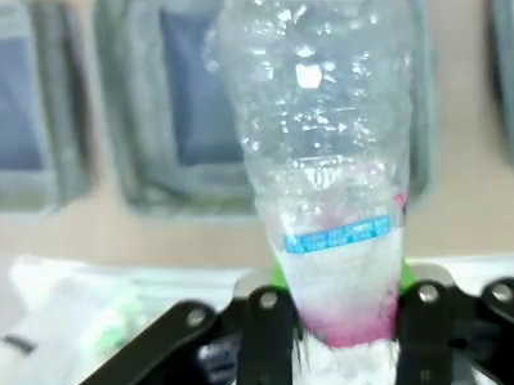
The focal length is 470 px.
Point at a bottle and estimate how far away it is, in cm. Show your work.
Pixel: (314, 34)
Edges: (229, 95), (410, 95)
Size in pixels = 410 - 229 = 181 px
True size ≈ 4.1 cm
Distance = focal length * true size / size in pixels = 470 * 4.1 / 181 = 10.6 cm
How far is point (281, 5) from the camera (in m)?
0.10
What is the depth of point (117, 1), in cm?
39.3
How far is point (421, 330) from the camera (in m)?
0.10
